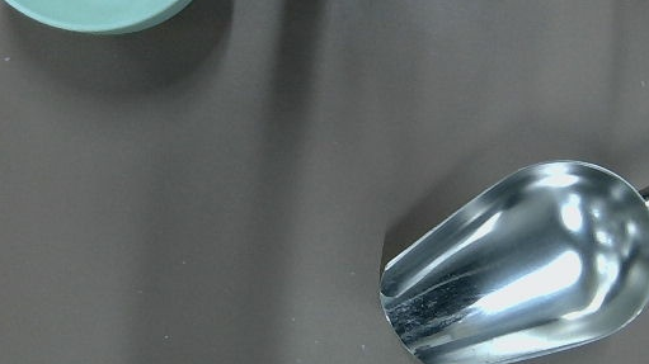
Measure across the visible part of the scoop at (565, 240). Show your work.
Real size ≈ 9.9 cm
Opposite edges: (545, 163), (591, 341)
Size in the image = √((591 − 545)² + (341 − 163)²) = 184 px
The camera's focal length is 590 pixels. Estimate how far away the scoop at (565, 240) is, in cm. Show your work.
Depth = focal length × real size ÷ size in the image = 590 × 9.9 ÷ 184 = 31.7 cm
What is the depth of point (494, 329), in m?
0.329
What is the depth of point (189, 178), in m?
0.347
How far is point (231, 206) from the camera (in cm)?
34.7
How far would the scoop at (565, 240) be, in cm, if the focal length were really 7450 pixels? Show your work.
Depth = focal length × real size ÷ size in the image = 7450 × 9.9 ÷ 184 = 400.8 cm
